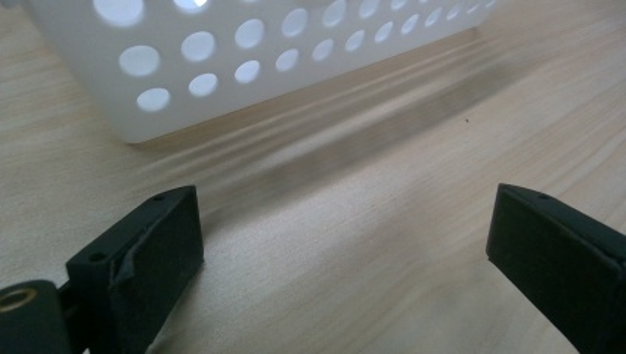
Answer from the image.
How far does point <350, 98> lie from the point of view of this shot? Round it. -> 14 centimetres
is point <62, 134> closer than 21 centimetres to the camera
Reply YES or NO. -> YES
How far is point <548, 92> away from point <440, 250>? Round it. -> 12 centimetres
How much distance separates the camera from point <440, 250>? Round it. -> 12 centimetres
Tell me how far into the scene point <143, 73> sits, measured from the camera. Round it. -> 8 centimetres
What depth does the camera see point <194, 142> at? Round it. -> 12 centimetres
